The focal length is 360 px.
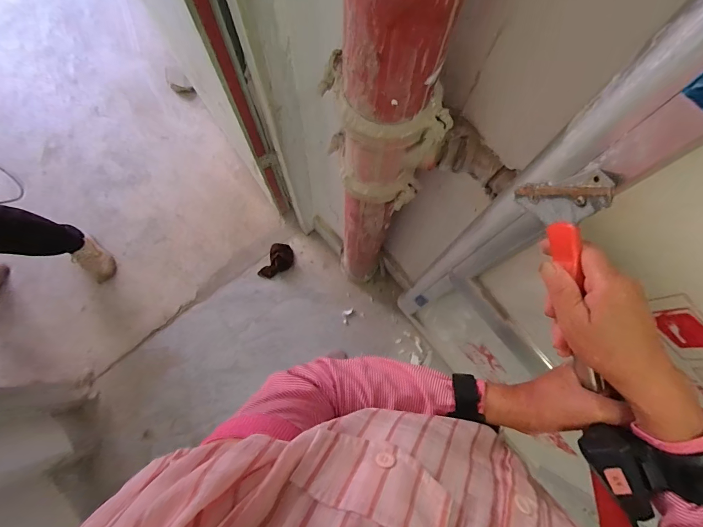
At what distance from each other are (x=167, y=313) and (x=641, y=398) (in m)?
1.445

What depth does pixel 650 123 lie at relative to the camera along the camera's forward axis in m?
0.222

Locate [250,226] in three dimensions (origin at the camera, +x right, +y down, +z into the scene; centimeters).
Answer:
(-40.7, -15.0, 144.8)

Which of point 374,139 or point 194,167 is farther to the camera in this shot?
point 194,167

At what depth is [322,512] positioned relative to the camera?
7.89 inches

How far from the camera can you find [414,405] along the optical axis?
354 mm

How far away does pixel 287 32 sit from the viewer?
56.5 centimetres

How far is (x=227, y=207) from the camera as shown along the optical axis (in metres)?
1.421

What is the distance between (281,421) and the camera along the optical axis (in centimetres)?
28.4

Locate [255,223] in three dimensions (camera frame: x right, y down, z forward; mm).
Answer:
(-390, -162, 1457)

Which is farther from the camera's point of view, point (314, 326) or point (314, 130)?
point (314, 326)

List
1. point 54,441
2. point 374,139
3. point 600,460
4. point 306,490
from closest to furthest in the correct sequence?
point 306,490 < point 600,460 < point 374,139 < point 54,441

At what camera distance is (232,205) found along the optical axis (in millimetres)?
1429

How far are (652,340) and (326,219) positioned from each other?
3.487 feet

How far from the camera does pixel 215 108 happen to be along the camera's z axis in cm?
147.7

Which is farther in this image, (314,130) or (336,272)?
(336,272)

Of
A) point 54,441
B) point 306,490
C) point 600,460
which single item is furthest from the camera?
point 54,441

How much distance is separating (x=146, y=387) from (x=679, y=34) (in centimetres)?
149.6

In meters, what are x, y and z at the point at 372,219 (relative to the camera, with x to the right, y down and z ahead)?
(0.044, -0.093, 0.763)

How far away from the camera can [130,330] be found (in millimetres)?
1330

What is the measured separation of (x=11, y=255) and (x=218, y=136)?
85.5 cm

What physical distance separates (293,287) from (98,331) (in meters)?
0.723

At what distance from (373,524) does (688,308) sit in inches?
12.08
